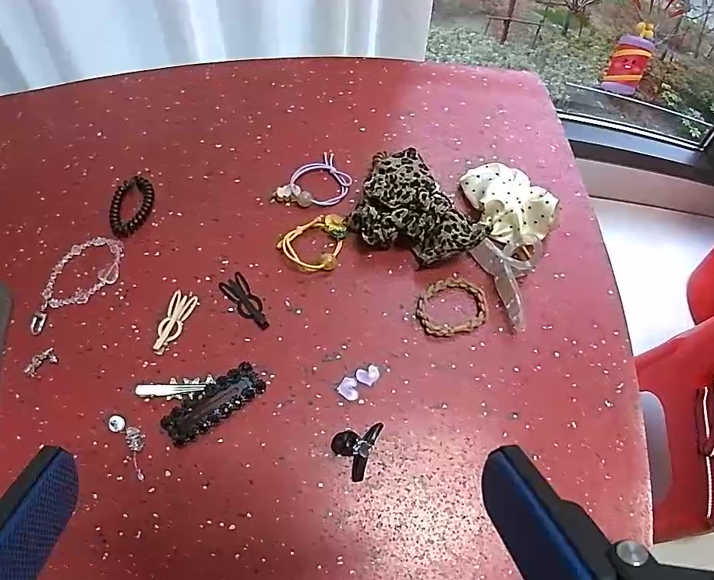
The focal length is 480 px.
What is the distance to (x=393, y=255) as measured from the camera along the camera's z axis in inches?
15.82

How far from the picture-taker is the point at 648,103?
99.6 cm

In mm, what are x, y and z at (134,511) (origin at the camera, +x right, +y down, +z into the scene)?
(-155, 160, 291)

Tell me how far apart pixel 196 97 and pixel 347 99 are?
16.4 centimetres

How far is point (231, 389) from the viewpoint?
33.6 cm

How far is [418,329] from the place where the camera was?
37.4cm

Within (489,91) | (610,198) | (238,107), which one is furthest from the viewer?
(610,198)

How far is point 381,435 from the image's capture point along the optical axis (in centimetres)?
33.5

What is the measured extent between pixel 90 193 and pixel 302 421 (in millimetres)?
301

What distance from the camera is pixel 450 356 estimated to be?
36.6 cm

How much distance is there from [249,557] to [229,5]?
24.18 inches

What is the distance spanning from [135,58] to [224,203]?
0.382 metres

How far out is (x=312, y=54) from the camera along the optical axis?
60.4cm

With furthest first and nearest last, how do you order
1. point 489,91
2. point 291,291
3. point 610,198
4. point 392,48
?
point 610,198 > point 392,48 > point 489,91 > point 291,291

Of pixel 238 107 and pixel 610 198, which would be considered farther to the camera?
pixel 610 198

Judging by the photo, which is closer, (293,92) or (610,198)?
(293,92)

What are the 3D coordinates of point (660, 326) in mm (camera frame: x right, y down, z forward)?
(794, 79, 1062)

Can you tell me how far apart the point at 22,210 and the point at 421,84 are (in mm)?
451

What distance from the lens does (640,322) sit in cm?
106.2

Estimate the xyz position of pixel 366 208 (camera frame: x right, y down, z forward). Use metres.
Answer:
(0.009, -0.065, 0.381)

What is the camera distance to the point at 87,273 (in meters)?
0.372

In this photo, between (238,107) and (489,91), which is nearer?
(238,107)

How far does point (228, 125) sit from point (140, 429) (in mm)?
309
